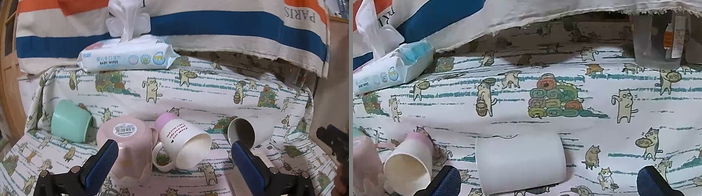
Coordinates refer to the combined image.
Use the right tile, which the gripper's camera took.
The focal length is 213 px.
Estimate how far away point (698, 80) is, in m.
0.263
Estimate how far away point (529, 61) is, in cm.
35.7
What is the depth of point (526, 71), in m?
0.299
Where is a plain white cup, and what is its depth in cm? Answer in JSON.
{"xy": [520, 162], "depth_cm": 25.0}
